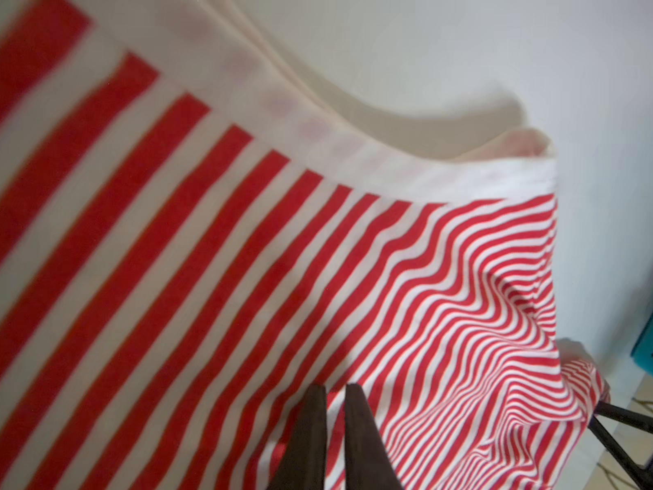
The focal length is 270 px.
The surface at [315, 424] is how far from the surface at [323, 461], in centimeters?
around 1.0 cm
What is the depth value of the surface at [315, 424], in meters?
around 0.074 m
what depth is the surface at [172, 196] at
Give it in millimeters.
around 61 mm
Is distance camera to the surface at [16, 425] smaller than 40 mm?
no
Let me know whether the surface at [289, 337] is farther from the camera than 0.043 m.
yes
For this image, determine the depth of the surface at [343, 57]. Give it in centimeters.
around 6.9 cm
